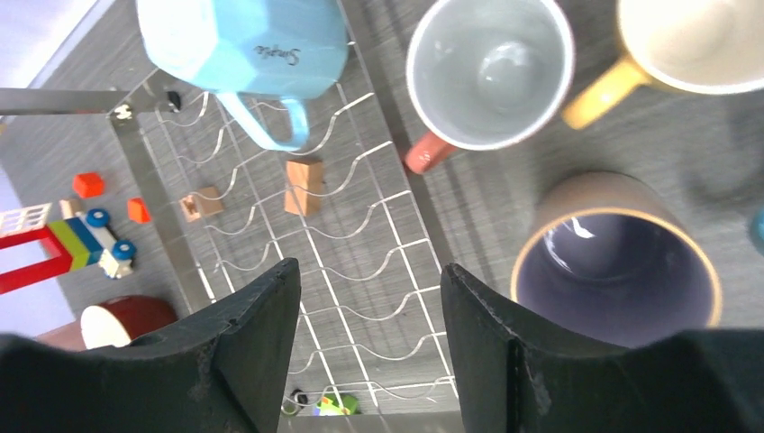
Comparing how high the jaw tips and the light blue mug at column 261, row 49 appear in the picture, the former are lower.
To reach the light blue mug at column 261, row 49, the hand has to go left.
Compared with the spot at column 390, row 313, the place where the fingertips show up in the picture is higher.
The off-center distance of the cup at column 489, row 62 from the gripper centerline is 8.5 cm right.
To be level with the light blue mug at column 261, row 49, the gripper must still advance 12.8 cm.
